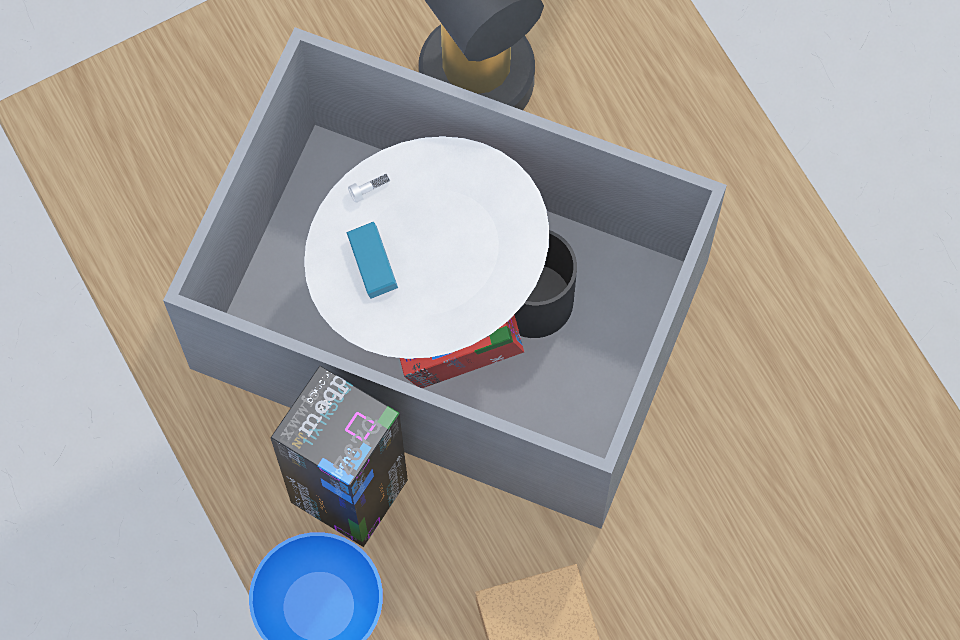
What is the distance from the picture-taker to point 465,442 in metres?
1.82

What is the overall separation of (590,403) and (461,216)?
20.6cm

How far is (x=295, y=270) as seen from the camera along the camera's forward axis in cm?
197.2

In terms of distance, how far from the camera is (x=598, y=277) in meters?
1.97

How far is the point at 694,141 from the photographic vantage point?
2016 millimetres

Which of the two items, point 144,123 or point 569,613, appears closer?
point 569,613

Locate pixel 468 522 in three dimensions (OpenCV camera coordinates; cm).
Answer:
(-1.0, 17.0, 189.8)

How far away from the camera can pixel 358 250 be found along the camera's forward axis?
72.39 inches

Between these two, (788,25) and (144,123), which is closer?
(144,123)

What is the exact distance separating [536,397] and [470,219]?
179 mm

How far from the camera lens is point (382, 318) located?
5.974 ft

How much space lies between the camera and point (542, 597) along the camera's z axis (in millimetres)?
1844

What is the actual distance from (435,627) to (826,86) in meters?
1.34

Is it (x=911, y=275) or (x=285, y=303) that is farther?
(x=911, y=275)

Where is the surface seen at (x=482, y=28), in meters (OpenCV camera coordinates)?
(0.002, -0.238, 1.838)

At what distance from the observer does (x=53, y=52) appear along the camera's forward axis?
2996 mm

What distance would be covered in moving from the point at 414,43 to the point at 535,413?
0.37 meters
